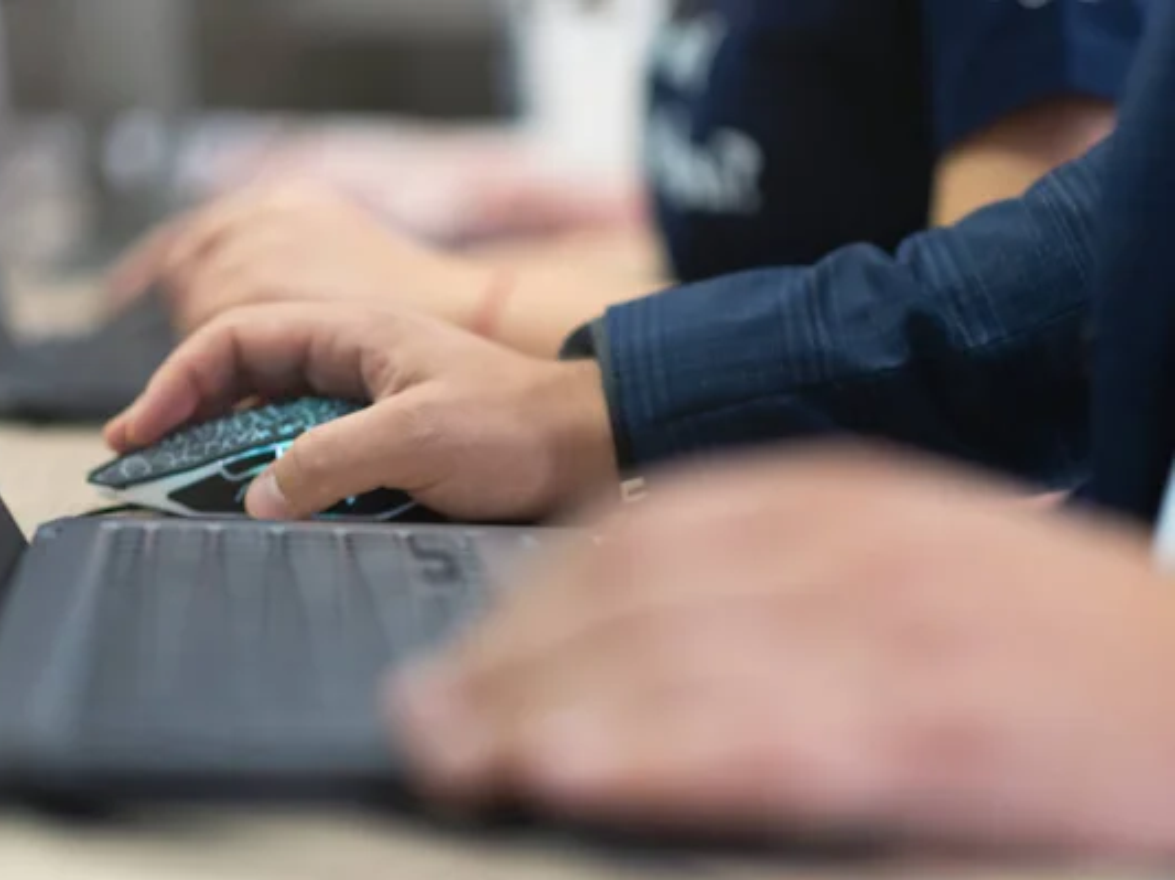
length estimate for the black device at [234, 466] - 120 mm
true distance the black device at [234, 466] to the shirt cuff at [602, 358] - 135 mm
depth of the shirt cuff - 762 mm
the black device at [234, 466] distance to camera - 745 mm
